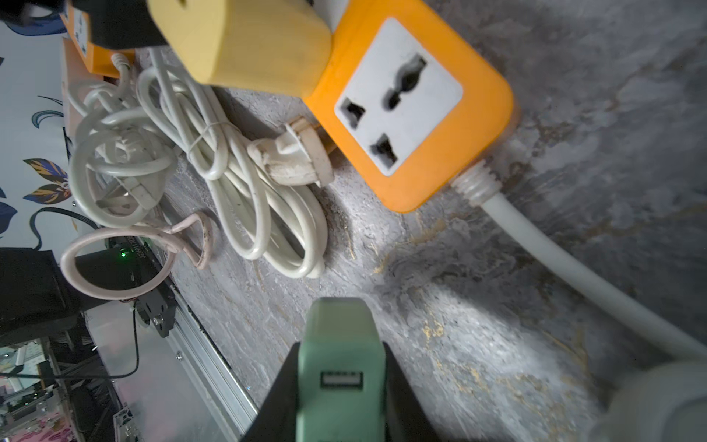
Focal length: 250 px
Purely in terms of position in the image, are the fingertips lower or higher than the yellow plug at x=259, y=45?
Lower
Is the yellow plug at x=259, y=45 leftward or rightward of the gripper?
Left
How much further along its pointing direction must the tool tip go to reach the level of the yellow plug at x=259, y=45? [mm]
20 mm
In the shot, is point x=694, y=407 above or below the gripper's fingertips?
Below
